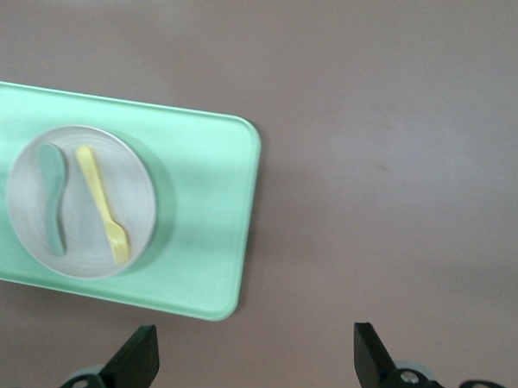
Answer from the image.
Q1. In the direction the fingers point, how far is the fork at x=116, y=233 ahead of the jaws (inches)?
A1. 10.8 inches

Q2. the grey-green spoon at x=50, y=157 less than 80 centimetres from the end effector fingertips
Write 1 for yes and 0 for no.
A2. 1

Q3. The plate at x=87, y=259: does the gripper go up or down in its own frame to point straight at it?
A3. Down

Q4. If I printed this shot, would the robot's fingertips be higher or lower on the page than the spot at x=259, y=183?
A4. Lower

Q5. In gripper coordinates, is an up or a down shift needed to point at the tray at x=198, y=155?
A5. Up

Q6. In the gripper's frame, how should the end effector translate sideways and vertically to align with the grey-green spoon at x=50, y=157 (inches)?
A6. 10.9 inches to the left, 3.7 inches up

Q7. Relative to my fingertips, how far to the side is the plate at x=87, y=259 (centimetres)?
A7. 24.6 centimetres to the left

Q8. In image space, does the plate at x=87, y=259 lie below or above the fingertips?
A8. Above

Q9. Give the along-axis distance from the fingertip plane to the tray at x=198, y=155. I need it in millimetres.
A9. 273 millimetres

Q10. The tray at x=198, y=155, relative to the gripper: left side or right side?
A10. Left

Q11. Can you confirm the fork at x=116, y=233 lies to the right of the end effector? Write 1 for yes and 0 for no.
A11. 0

